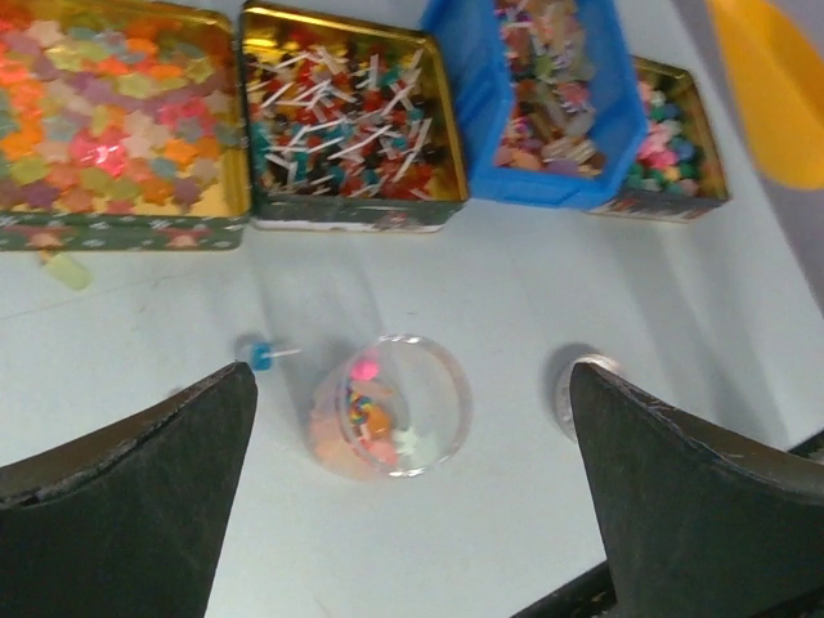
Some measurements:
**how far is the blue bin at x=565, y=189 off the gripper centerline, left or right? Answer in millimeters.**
139 mm to the right

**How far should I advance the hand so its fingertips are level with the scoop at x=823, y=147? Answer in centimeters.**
13.2 cm

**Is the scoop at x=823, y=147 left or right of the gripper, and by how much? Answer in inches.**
7.4 in to the right

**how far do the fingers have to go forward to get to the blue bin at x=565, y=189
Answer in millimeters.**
319 mm

